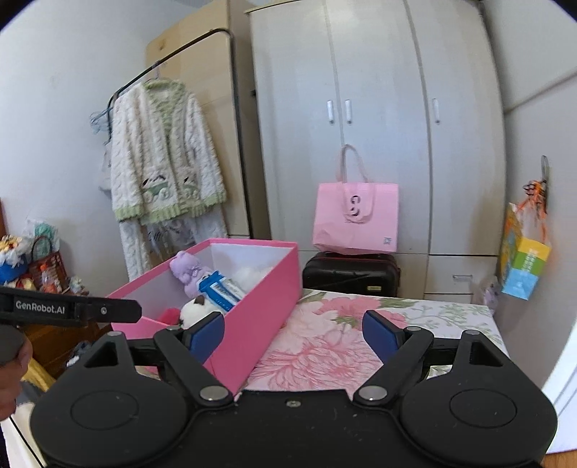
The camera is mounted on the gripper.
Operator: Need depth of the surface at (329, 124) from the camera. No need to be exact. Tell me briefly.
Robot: I'd estimate 980 millimetres.
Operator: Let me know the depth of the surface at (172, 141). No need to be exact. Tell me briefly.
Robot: Approximately 1037 millimetres.
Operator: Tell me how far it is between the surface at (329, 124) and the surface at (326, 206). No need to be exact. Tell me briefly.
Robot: Best guess: 340 millimetres.
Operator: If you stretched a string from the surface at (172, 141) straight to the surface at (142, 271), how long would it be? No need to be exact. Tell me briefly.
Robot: Close to 591 millimetres.
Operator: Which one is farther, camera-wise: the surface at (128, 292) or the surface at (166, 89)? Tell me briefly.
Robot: The surface at (166, 89) is further away.
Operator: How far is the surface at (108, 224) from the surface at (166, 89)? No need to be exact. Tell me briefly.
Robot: About 890 millimetres.
